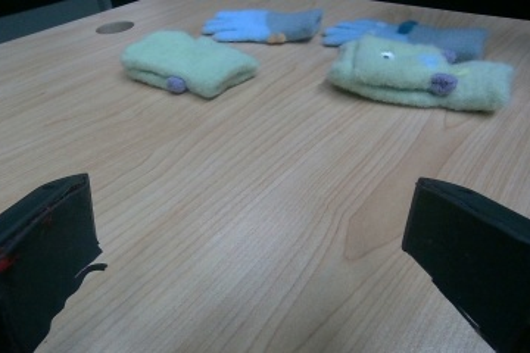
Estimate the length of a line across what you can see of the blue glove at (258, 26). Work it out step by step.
Actual size ≈ 12.7 cm
Edge pixels: (203, 26), (318, 26)
Size in the image = 318 − 203 = 115 px
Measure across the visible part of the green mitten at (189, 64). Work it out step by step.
Actual size ≈ 11.3 cm
Edge pixels: (126, 50), (249, 79)
Size in the image = √((249 − 126)² + (79 − 50)²) = 126 px
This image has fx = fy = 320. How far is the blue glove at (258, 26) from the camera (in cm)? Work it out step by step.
Distance = focal length × actual size ÷ size in the image = 320 × 12.7 ÷ 115 = 35.3 cm
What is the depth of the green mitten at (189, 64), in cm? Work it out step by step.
Distance = focal length × actual size ÷ size in the image = 320 × 11.3 ÷ 126 = 28.7 cm
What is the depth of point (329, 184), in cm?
17.5
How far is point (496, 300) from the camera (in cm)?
6.4
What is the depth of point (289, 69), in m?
0.282
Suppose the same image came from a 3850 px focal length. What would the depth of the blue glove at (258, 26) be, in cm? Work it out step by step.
Distance = focal length × actual size ÷ size in the image = 3850 × 12.7 ÷ 115 = 425.2 cm
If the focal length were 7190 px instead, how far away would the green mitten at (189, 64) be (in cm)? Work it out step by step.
Distance = focal length × actual size ÷ size in the image = 7190 × 11.3 ÷ 126 = 644.8 cm
